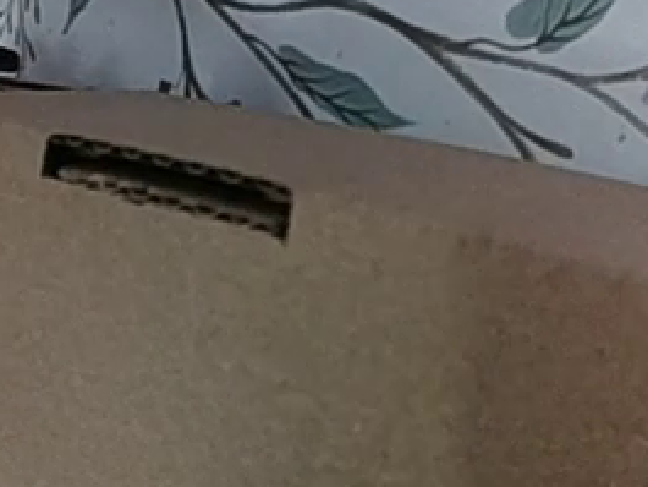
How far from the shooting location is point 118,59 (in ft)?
0.555

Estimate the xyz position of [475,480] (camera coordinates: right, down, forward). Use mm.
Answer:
(12, 19, 65)

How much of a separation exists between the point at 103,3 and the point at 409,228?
12.9cm

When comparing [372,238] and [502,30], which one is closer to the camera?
[372,238]

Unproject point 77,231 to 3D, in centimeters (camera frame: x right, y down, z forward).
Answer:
(-2.5, -0.1, 8.3)

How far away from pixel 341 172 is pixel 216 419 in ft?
0.085

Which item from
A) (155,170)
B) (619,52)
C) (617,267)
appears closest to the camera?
(617,267)

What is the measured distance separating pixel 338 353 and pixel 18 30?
149 millimetres

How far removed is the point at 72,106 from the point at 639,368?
0.220 ft

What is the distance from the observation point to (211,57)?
157 millimetres

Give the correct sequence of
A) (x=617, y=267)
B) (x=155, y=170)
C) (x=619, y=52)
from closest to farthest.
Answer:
(x=617, y=267), (x=155, y=170), (x=619, y=52)

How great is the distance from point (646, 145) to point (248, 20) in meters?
0.076

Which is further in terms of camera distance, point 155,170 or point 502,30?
point 502,30

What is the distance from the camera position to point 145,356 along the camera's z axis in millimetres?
80

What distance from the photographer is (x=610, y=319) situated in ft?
0.193

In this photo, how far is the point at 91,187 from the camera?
3.22 inches

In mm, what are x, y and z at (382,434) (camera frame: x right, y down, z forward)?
(5, 16, 69)

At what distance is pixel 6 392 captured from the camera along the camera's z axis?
0.301 ft

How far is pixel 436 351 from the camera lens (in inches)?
2.58

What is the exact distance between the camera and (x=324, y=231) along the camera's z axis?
0.069 meters

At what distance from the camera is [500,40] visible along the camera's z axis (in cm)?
13.0

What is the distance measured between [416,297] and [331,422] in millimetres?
14
